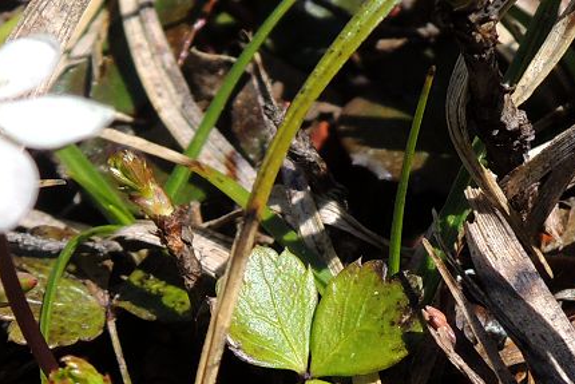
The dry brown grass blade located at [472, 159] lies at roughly 10 centimeters from the camera.
